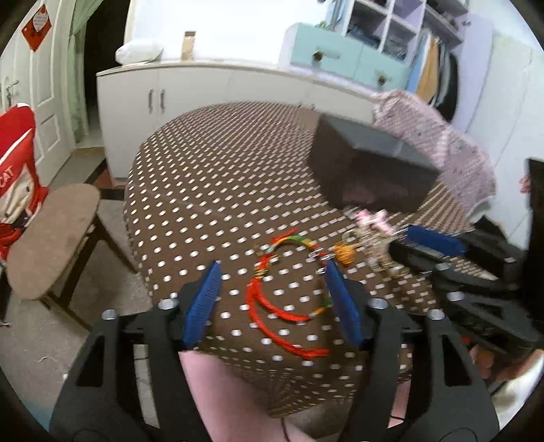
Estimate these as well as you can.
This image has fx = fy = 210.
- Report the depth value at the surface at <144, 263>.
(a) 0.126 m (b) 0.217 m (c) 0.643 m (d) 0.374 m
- (a)
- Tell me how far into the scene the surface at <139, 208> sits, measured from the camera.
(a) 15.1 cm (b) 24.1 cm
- (a)
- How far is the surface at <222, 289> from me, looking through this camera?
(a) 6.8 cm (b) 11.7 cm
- (b)
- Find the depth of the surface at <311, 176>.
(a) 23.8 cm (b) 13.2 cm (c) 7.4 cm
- (a)
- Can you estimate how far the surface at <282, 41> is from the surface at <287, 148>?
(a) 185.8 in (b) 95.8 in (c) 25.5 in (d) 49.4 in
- (d)
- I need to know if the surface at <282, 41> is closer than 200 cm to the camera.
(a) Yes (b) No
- (a)
